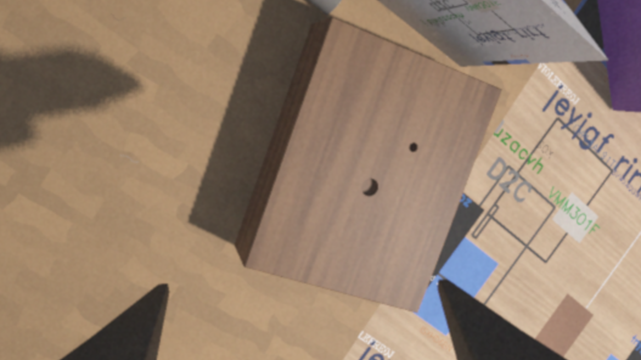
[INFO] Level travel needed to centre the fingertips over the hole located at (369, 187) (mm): 55 mm
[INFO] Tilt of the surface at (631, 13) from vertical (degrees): 0°
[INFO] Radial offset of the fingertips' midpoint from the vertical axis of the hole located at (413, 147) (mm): 80 mm
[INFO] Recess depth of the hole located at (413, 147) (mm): 8 mm
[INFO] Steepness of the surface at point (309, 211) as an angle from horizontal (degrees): 0°
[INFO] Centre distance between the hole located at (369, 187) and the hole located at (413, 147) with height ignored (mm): 28 mm
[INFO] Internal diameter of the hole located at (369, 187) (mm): 9 mm
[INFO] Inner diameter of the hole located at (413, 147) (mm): 5 mm
